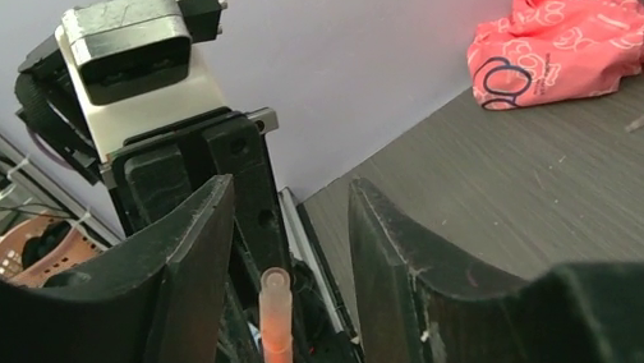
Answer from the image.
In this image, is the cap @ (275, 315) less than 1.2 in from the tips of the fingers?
no

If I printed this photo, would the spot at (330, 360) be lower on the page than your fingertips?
yes

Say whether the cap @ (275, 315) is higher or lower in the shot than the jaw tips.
lower

